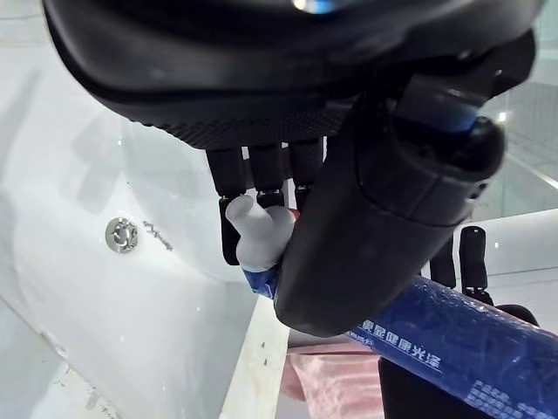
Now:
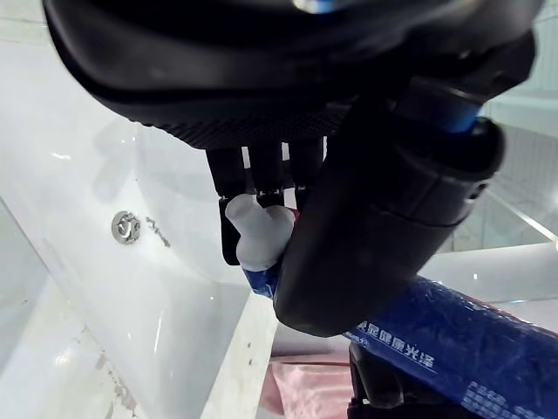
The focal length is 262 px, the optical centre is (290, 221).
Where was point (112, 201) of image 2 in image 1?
[103, 209]
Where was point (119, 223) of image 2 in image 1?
[114, 231]
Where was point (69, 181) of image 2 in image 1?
[50, 193]
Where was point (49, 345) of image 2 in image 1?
[29, 390]
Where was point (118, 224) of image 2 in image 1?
[112, 233]
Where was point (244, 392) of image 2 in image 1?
[261, 392]
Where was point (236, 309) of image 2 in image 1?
[247, 309]
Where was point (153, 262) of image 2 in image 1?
[156, 267]
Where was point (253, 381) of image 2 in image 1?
[270, 379]
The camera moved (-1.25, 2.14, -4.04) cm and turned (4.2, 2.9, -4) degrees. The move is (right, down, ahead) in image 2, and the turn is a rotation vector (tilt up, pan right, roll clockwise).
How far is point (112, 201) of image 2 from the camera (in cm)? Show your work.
Match in image 1: (103, 209)
Lens distortion: small
Corrected for the turn = (103, 209) rotated by (-4.2, -2.9, 4) degrees = (83, 214)
Parallax in x = 83 - 112 = -29 px
Pixels from centre = 83 - 290 = -207 px
Depth = (focal length × move right - pixels from centre × move ahead) / parallax = (262 × (-1.25) - (-207) × (-4.04)) / (-29) = (-327.5 - 836.28) / (-29) = -1163.78 / (-29) = 40.1 cm
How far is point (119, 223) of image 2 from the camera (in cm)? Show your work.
Match in image 1: (114, 231)
Lens distortion: small
Corrected for the turn = (114, 231) rotated by (-4.2, -2.9, 4) degrees = (92, 238)
Parallax in x = 92 - 119 = -27 px
Pixels from centre = 92 - 290 = -198 px
Depth = (focal length × move right - pixels from centre × move ahead) / parallax = (262 × (-1.25) - (-198) × (-4.04)) / (-27) = (-327.5 - 799.92) / (-27) = -1127.42 / (-27) = 41.8 cm
